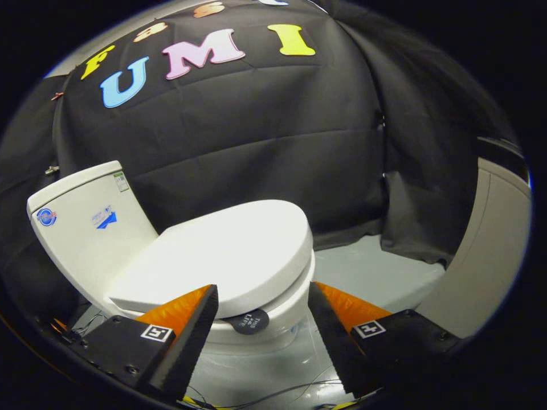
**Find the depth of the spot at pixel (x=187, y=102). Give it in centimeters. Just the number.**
60.9

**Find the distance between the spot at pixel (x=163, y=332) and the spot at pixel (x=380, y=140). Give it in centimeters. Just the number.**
100.4

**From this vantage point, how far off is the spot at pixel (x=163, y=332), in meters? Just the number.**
0.058

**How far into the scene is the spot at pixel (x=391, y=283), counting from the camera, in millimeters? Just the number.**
686

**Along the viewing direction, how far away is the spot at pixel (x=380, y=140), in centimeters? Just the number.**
75.4

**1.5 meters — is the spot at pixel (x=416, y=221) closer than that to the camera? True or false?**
True

